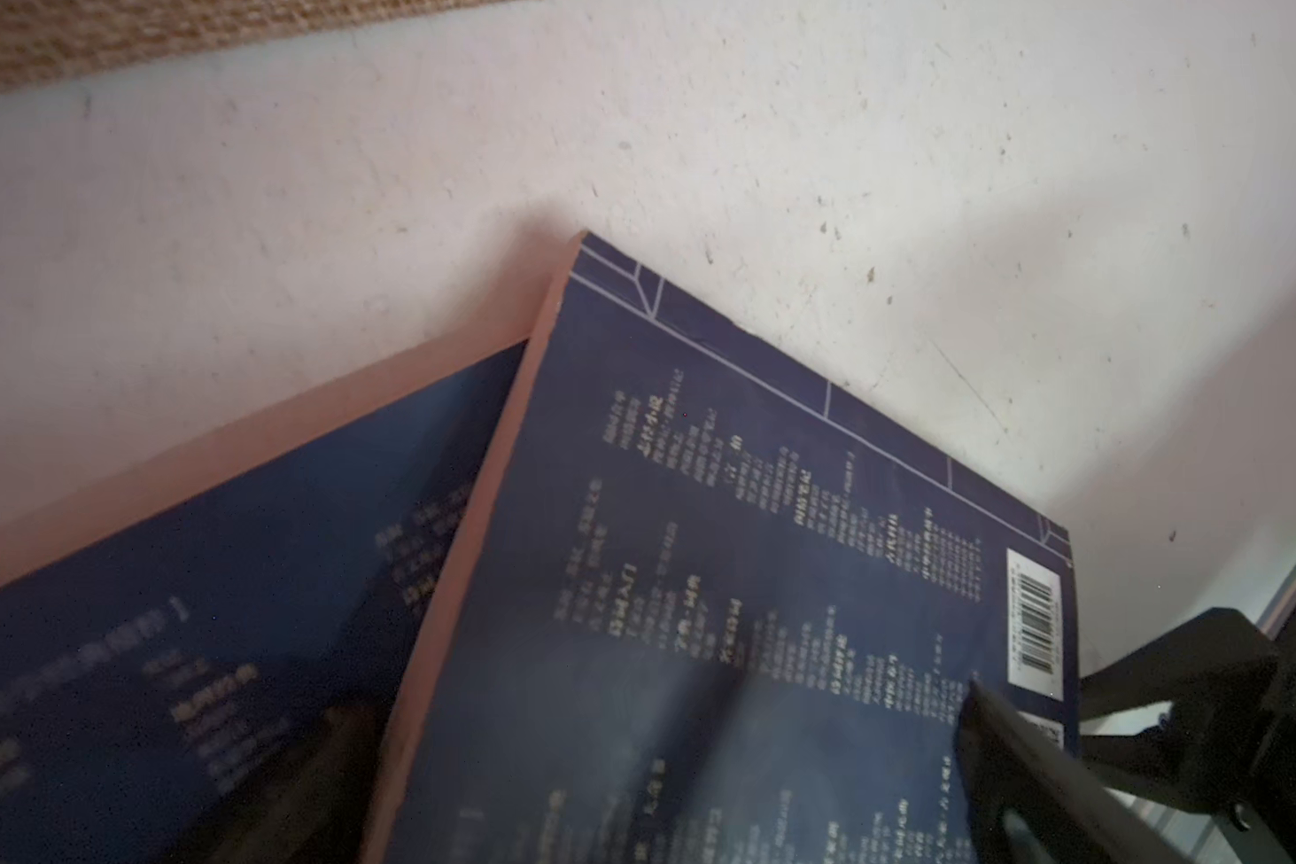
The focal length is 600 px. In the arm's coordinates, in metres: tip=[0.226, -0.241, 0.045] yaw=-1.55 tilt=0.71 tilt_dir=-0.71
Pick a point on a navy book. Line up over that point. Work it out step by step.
Navy book: at (738, 586)
Spot straight below the gripper: (625, 693)
Offset right in the picture ≈ 0.028 m
Offset up in the picture ≈ 0.013 m
Picture right, in the arm's axes = (cos(yaw), sin(yaw)) = (cos(-1.55), sin(-1.55)) = (0.021, -1.000)
Picture up, in the arm's axes = (-sin(yaw), cos(yaw)) = (1.000, 0.021)
Move = offset right * picture right + offset up * picture up = 0.028 * (0.021, -1.000) + 0.013 * (1.000, 0.021) = (0.014, -0.028) m
Goal = tip + move = (0.226, -0.241) + (0.014, -0.028) = (0.240, -0.269) m
Length of the move = sqrt(0.014^2 + (-0.028)^2) = 0.031 m
Lined up to begin with (within 0.02 m)? 0.031 >= 0.02, so no
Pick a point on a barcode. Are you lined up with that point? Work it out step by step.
Barcode: at (1033, 582)
Spot straight below the gripper: (625, 693)
Offset right in the picture ≈ 0.143 m
Offset up in the picture ≈ -0.001 m
Picture right, in the arm's axes = (cos(yaw), sin(yaw)) = (cos(-1.55), sin(-1.55)) = (0.021, -1.000)
Picture up, in the arm's axes = (-sin(yaw), cos(yaw)) = (1.000, 0.021)
Move = offset right * picture right + offset up * picture up = 0.143 * (0.021, -1.000) + (-0.001) * (1.000, 0.021) = (0.002, -0.143) m
Goal = tip + move = (0.226, -0.241) + (0.002, -0.143) = (0.228, -0.384) m
Length of the move = sqrt(0.002^2 + (-0.143)^2) = 0.143 m
Lined up (within 0.02 m)? 0.143 >= 0.02, so no
